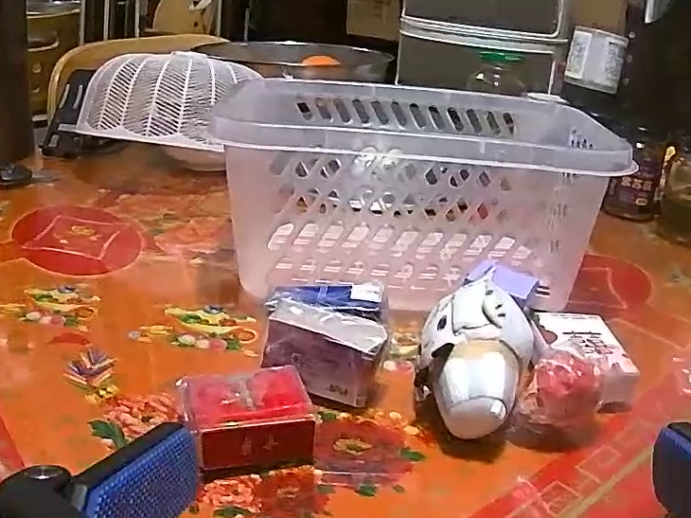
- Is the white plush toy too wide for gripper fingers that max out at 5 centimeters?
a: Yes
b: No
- a
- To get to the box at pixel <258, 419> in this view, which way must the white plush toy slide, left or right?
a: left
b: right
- a
